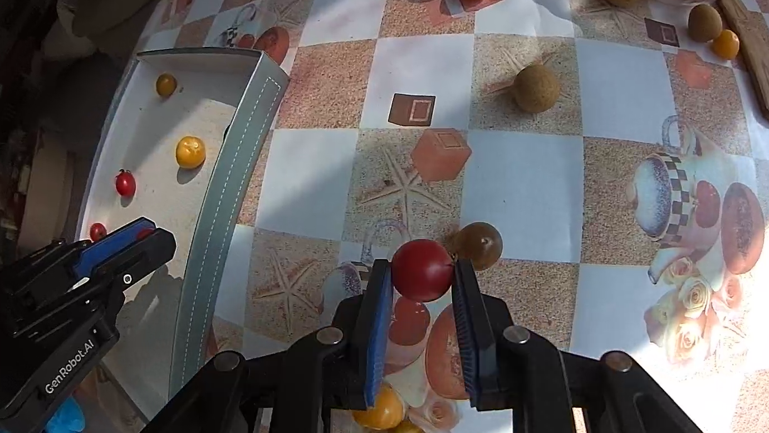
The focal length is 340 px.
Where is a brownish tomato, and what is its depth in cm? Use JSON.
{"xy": [480, 244], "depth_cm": 14.9}
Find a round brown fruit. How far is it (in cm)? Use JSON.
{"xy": [535, 87], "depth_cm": 15.8}
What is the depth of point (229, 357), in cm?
6.3
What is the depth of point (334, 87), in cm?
21.1
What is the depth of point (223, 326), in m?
0.190
